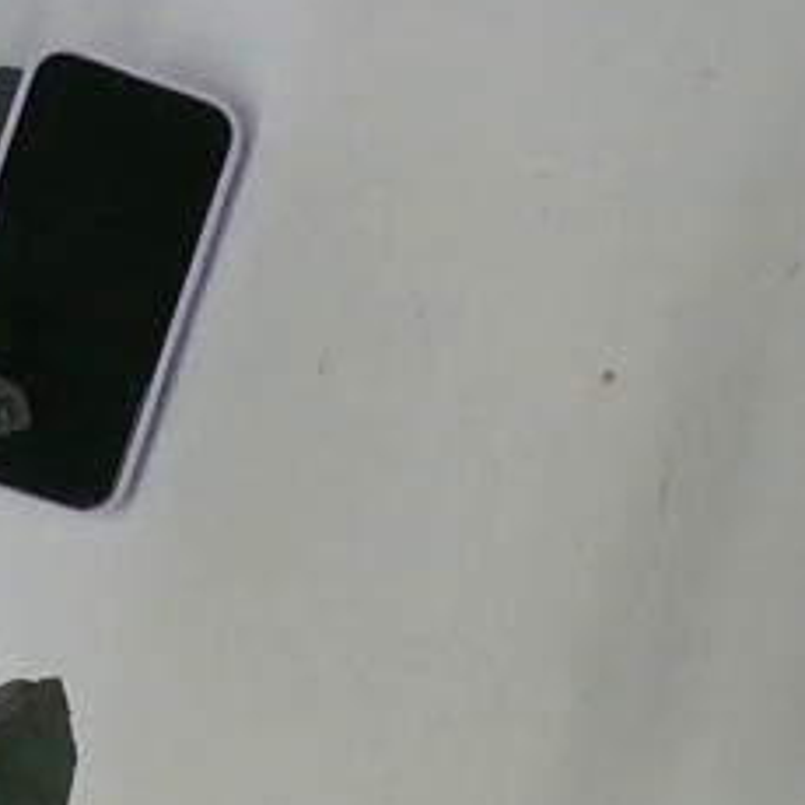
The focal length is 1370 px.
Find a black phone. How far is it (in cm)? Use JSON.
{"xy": [113, 173], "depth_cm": 48.2}
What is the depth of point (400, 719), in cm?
39.2
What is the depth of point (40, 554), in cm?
49.8
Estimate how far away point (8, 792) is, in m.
0.13
